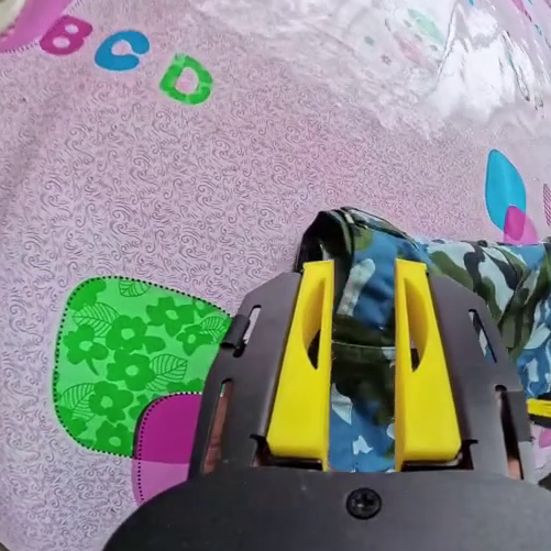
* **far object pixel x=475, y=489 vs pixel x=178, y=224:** pixel x=178, y=224
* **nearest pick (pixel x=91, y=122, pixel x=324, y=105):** pixel x=91, y=122
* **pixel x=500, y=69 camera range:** 0.391 m
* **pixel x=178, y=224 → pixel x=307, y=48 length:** 0.206 m
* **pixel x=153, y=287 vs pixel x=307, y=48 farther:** pixel x=307, y=48
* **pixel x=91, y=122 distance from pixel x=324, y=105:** 0.196 m
